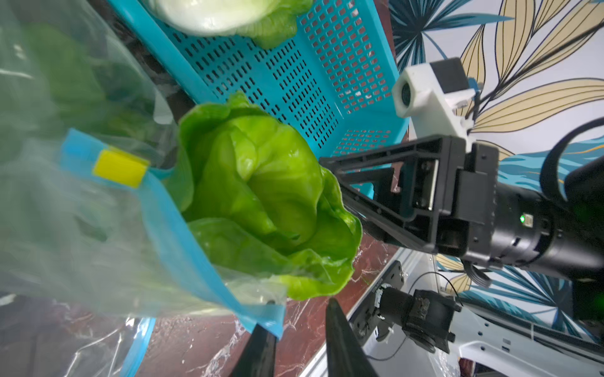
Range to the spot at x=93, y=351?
The camera's distance to the spot at x=93, y=351 comes out to 19.2 centimeters.
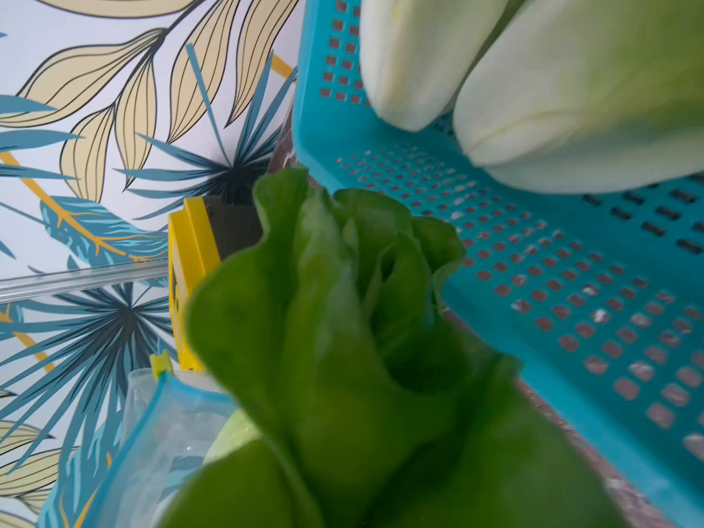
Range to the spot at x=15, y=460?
The camera's distance to the spot at x=15, y=460 comes out to 47.4 centimeters.
